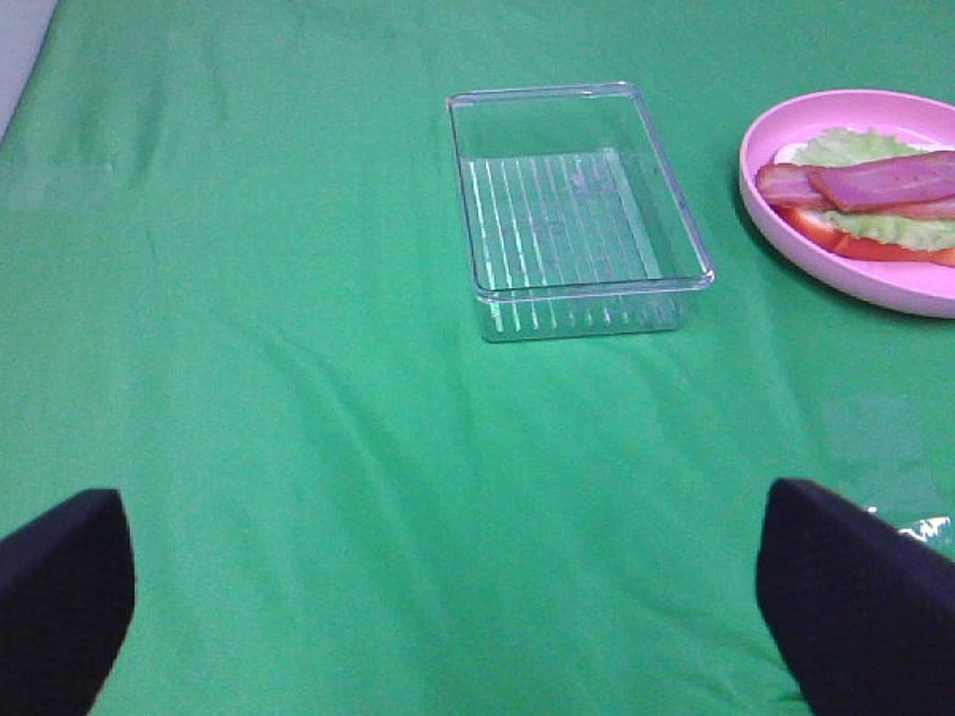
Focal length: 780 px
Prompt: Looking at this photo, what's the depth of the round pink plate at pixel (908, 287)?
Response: Around 0.448 m.

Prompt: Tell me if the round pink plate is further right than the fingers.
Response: yes

